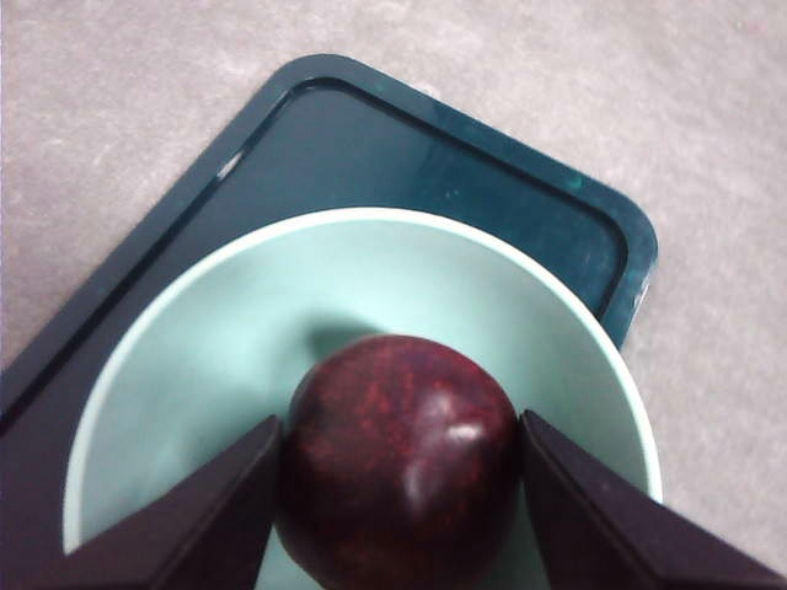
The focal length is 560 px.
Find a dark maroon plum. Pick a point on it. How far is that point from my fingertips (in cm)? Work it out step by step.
Where the fingertips would meet: at (407, 429), depth ≈ 12.3 cm
Dark maroon plum: at (400, 467), depth ≈ 10.0 cm
Ahead = object depth − fingertip depth = 10.0 − 12.3 = -2.3 cm
Right of the fingertips ≈ -0.1 cm
Down from the fingertips ≈ 0.1 cm
Distance = √(ahead² + right² + down²) = √((-2.3)² + (-0.1)² + 0.1²) = 2.3 cm
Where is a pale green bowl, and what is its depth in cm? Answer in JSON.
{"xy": [405, 272], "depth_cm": 15.3}
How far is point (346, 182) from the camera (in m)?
0.21
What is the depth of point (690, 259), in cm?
21.4
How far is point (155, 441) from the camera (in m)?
0.13
